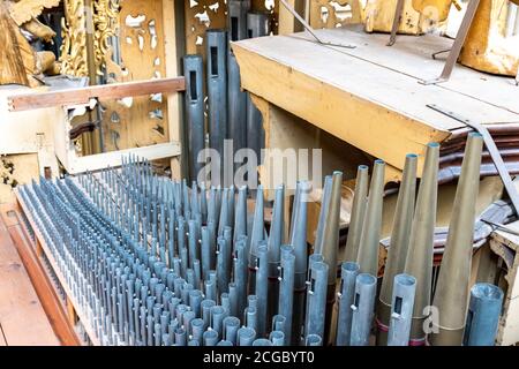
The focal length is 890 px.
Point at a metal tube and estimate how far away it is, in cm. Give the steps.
Pixel: (458, 253)
Opposite edges: (444, 345), (474, 133)
Apparent size = √((474 − 444)² + (345 − 133)²) = 214 px
Actual size ≈ 62.9 cm
Depth = focal length × actual size ÷ apparent size = 890 × 62.9 ÷ 214 = 261.6 cm
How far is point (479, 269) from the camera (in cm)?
321.3
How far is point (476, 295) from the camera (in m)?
2.603
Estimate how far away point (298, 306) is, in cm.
316.1
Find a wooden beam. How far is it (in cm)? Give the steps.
Pixel: (95, 93)
Opposite edges: (9, 103), (185, 82)
Apparent size = √((185 − 9)² + (103 − 82)²) = 177 px
Actual size ≈ 96.4 cm
Depth = focal length × actual size ÷ apparent size = 890 × 96.4 ÷ 177 = 484.7 cm
